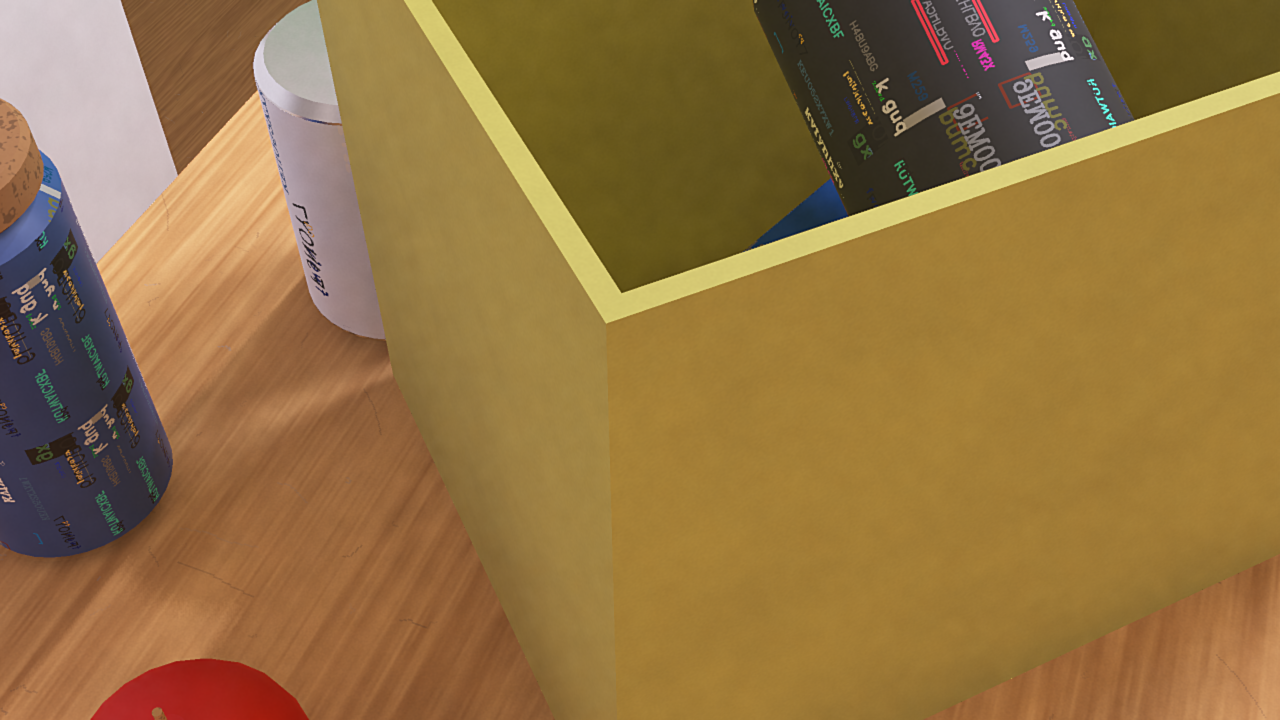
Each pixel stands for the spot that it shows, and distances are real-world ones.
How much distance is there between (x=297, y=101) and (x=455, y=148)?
0.175 meters

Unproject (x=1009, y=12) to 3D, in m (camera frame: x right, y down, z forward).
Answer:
(0.088, -0.083, 0.329)

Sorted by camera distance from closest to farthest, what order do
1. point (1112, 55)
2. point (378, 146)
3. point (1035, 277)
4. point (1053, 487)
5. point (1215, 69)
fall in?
point (1035, 277) < point (1053, 487) < point (378, 146) < point (1215, 69) < point (1112, 55)

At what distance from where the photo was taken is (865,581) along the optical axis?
1.092 ft

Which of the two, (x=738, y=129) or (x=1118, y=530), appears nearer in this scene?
(x=1118, y=530)

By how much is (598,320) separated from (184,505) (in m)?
0.289

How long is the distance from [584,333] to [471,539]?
0.765 feet

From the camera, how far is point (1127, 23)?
523 millimetres

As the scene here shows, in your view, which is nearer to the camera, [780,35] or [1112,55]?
[780,35]

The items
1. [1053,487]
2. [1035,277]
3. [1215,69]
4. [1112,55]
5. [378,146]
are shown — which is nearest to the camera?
[1035,277]

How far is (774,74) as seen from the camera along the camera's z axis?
48.0 centimetres

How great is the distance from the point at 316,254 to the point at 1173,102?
319 mm

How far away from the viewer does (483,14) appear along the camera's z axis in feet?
1.346

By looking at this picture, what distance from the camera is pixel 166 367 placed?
51.1 cm

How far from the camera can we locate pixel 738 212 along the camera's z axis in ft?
1.714

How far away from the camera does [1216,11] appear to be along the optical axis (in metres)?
0.480

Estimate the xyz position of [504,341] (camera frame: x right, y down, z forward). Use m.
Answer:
(-0.030, -0.004, 0.303)

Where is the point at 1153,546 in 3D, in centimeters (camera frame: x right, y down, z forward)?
(14.9, 5.4, 40.1)

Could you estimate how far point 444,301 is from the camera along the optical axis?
0.357 metres

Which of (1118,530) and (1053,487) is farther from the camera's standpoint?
(1118,530)

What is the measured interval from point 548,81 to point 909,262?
21.7 cm

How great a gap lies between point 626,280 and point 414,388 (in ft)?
0.322

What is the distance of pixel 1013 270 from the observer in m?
0.266
